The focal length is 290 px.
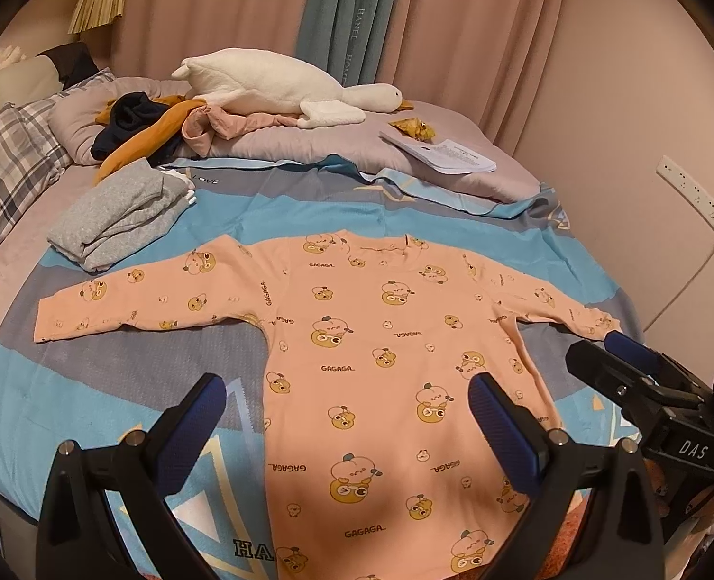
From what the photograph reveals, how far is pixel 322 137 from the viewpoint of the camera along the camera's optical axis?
62.2 cm

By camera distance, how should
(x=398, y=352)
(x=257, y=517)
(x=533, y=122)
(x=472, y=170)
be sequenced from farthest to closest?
(x=533, y=122) > (x=472, y=170) > (x=398, y=352) > (x=257, y=517)

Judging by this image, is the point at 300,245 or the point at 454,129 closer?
the point at 300,245

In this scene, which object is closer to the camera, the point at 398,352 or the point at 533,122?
the point at 398,352

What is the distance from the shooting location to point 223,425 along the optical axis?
0.728 feet

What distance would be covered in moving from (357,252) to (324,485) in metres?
0.320

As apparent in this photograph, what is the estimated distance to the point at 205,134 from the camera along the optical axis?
531 millimetres

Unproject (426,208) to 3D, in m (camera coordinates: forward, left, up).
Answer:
(0.584, -0.147, 0.172)

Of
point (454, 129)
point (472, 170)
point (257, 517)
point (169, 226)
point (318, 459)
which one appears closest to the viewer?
point (257, 517)

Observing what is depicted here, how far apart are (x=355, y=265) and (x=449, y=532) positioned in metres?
0.352

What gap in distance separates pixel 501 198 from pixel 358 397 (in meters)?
0.676

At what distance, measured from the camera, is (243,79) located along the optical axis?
1.835 ft

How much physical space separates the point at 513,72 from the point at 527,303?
1462 millimetres

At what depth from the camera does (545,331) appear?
396 mm

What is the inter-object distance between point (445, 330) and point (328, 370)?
16.2 centimetres

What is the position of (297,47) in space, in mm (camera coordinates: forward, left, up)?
(955, 259, 1097)

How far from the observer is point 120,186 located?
332 millimetres

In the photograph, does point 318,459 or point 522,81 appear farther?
point 522,81

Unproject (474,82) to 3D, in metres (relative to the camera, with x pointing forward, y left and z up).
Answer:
(1.121, -0.605, 1.061)

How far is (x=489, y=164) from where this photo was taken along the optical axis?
715 millimetres

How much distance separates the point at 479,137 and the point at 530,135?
58.9 centimetres

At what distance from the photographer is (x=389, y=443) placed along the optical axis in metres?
0.243

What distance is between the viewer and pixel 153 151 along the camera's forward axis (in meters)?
0.476
